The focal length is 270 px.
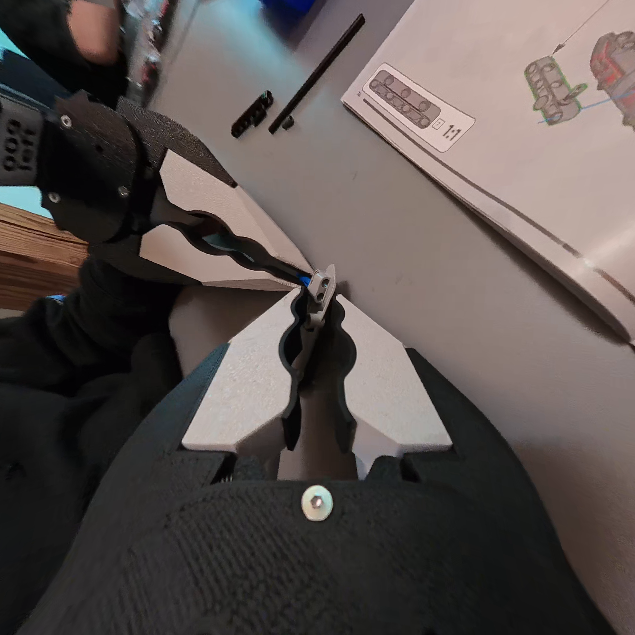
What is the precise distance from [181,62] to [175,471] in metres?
0.598

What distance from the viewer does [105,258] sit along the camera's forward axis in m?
0.164

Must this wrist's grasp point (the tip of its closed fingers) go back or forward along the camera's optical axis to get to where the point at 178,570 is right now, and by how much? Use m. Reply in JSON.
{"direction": "back", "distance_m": 0.111}

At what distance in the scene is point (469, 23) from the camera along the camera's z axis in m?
0.128

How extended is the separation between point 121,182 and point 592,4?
0.718 ft

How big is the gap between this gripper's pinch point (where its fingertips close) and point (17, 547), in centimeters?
28.5

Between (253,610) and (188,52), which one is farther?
(188,52)

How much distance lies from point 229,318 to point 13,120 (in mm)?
152

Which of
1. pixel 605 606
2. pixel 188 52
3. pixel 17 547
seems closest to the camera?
pixel 605 606

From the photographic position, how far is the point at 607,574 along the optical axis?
78mm

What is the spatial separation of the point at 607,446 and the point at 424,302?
0.074m

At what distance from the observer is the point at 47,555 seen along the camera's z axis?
193mm

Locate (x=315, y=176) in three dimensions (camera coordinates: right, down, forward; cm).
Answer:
(-0.1, -9.8, 18.4)

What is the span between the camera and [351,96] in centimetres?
16.9

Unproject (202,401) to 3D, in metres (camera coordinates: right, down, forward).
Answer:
(-0.032, 0.023, 0.074)

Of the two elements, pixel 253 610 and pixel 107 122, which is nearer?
pixel 253 610

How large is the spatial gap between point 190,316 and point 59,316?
0.197m

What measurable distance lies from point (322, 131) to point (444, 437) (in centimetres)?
20.3

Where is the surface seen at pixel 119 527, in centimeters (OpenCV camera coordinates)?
(-3.7, 3.9, 5.0)

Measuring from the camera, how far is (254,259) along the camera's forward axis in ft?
0.685

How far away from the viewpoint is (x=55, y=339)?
12.56 inches

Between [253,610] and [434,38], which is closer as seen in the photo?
[253,610]

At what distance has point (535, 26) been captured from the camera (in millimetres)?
110

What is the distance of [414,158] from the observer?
13.5cm

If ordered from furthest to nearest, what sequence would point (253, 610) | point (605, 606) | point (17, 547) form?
point (17, 547) → point (605, 606) → point (253, 610)

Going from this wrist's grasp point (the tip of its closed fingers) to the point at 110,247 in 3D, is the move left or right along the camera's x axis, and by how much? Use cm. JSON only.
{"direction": "left", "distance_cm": 12.6}

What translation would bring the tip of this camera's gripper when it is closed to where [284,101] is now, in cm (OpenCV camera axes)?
(-2.8, -16.7, 7.1)
